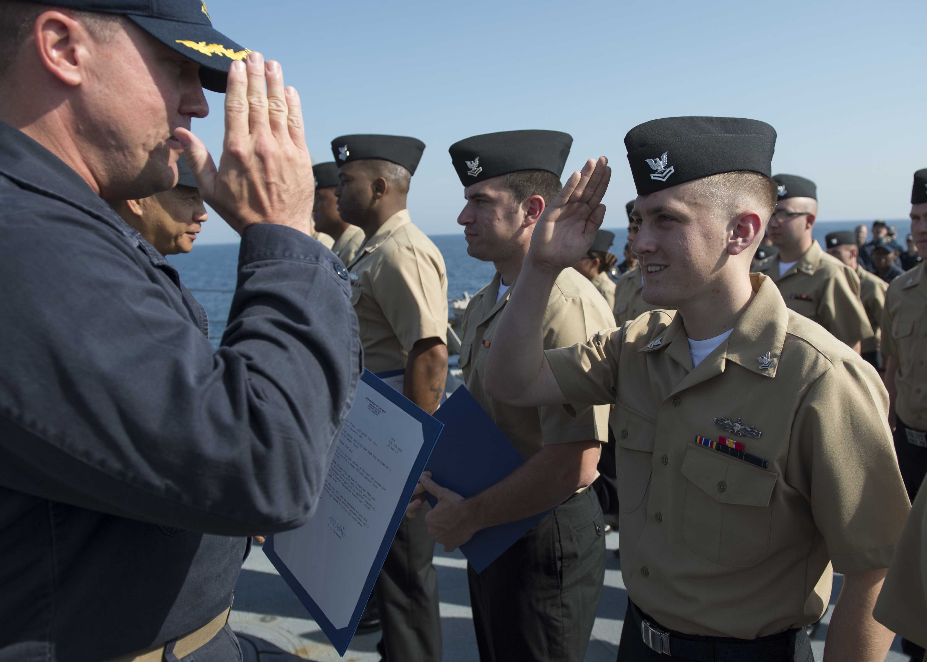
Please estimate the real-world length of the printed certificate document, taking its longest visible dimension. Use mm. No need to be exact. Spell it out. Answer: two hundred eighty-seven millimetres
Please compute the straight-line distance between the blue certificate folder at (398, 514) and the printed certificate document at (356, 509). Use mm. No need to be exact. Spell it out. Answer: seventy-one millimetres
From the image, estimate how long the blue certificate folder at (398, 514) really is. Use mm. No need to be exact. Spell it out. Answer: two hundred eighty-two millimetres
